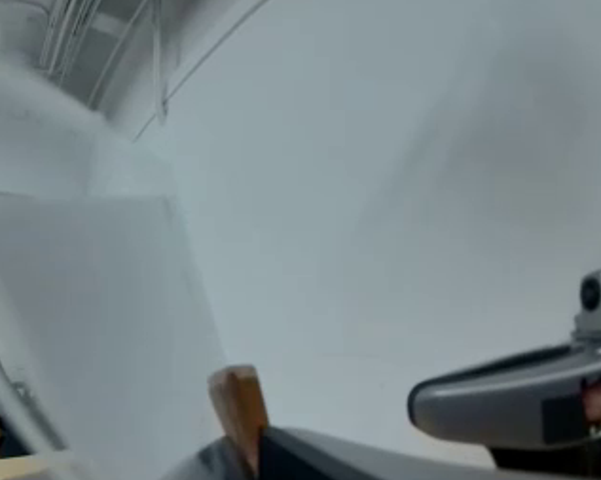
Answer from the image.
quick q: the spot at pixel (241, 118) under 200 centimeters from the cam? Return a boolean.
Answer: true
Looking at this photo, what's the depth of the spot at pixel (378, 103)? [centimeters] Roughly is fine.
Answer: 58 centimeters
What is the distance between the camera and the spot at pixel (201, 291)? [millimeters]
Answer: 813 millimeters
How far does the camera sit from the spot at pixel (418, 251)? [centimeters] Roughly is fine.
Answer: 49 centimeters
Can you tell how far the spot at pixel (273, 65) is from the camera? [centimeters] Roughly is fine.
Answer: 78 centimeters
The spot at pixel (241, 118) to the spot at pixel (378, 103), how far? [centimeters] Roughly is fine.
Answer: 43 centimeters
